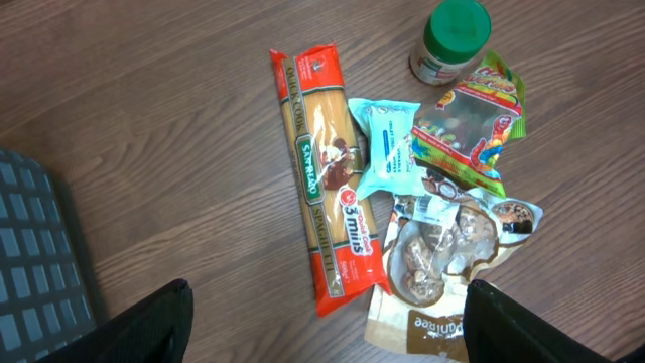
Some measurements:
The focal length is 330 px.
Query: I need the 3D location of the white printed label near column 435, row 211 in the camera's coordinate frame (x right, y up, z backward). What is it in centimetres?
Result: (12.5, -3.2, -36.5)
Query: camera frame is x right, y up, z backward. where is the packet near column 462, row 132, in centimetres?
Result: (15.5, 5.6, -36.5)
